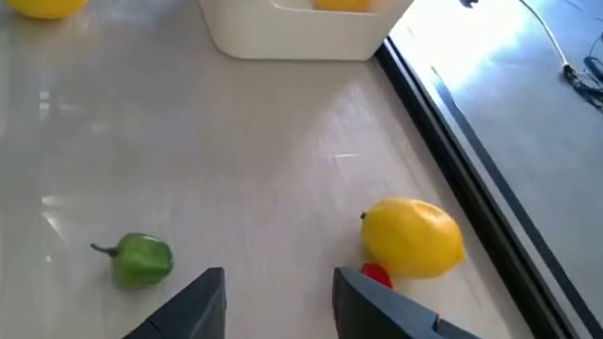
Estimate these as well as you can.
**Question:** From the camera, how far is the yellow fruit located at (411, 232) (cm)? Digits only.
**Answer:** 26.8

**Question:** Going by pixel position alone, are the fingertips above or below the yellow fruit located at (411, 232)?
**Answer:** below

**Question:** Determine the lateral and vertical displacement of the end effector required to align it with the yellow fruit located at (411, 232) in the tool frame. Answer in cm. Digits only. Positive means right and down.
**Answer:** [9.5, 4.9]

